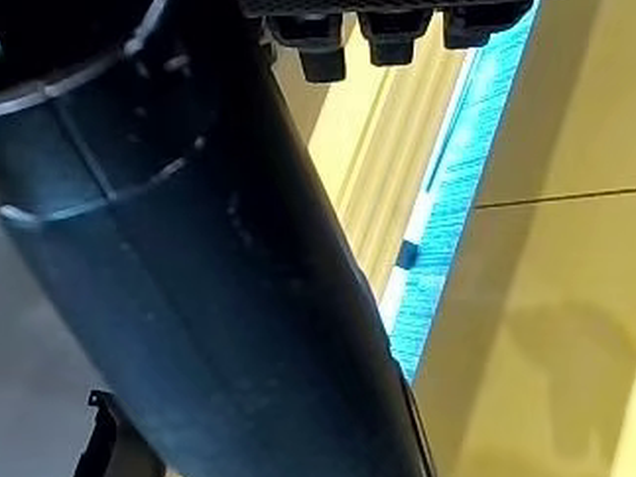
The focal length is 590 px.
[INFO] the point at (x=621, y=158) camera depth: 26.0 inches
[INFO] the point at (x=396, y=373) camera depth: 3.3 inches
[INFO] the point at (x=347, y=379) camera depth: 2.9 inches
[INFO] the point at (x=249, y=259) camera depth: 2.4 inches
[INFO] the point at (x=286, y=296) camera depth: 2.6 inches
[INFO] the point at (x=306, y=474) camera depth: 3.0 inches
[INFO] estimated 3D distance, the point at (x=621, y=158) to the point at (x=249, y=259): 27.6 inches
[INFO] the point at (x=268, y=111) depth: 2.4 inches
